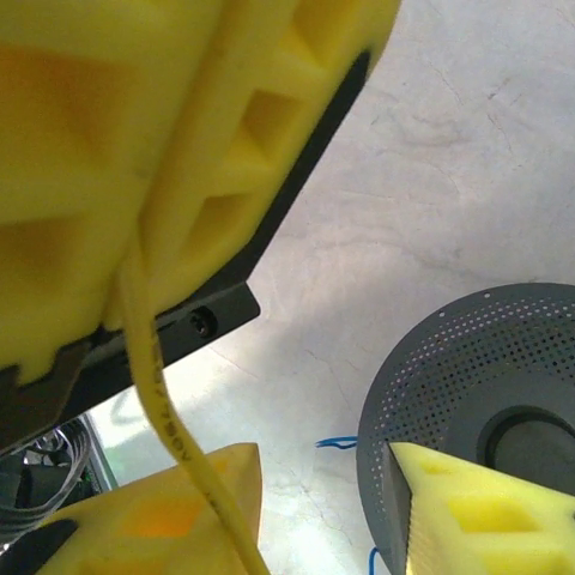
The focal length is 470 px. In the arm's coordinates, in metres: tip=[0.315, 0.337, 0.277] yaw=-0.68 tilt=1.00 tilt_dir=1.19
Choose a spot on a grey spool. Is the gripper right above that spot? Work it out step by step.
Grey spool: pixel (573, 358)
Where the gripper would land: (494, 510)
Gap right in the image ≈ 0.062 m
Gap up in the image ≈ 0.072 m
Image right, in the arm's axes = (cos(yaw), sin(yaw)) = (cos(-0.68), sin(-0.68)) = (0.778, -0.629)
Image up, in the arm's axes = (-sin(yaw), cos(yaw)) = (0.629, 0.778)
Move = gap right * image right + gap up * image up = 0.062 * (0.778, -0.629) + 0.072 * (0.629, 0.778) = (0.094, 0.017) m
Target = tip + move = (0.315, 0.337) + (0.094, 0.017) = (0.409, 0.354) m
Length of the move = sqrt(0.094^2 + 0.017^2) = 0.096 m
Lined up (within 0.02 m)? 0.096 >= 0.02, so no
